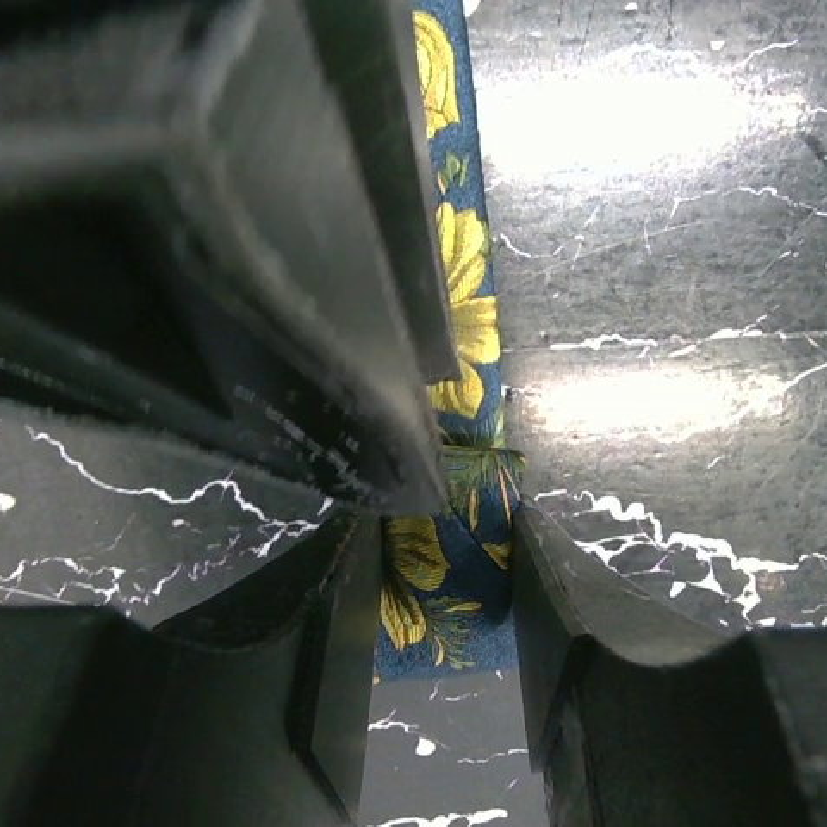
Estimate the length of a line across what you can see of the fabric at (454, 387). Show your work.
Actual size ~ 13.9 cm
Opposite edges: (444, 673), (467, 38)
Size in the image = sqrt((467 - 444)**2 + (673 - 38)**2) = 635 px
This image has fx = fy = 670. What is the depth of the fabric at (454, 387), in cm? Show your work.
Distance from the camera = focal length * actual size / size in the image = 670 * 13.9 / 635 = 14.7 cm
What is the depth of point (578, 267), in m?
0.149
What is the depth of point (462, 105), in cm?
12.8
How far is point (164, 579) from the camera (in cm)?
16.7
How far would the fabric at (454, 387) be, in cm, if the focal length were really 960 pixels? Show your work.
Distance from the camera = focal length * actual size / size in the image = 960 * 13.9 / 635 = 21.0 cm
